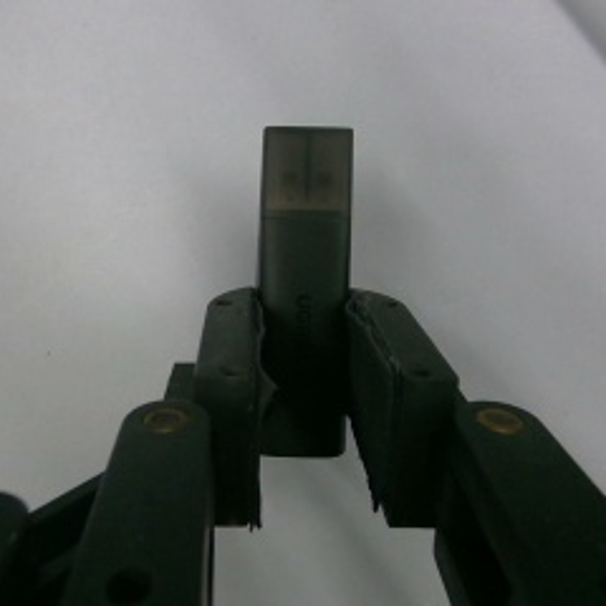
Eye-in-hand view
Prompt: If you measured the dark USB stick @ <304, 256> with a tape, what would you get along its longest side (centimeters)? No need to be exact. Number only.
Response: 5

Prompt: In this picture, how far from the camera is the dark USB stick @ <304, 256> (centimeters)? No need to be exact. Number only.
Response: 9

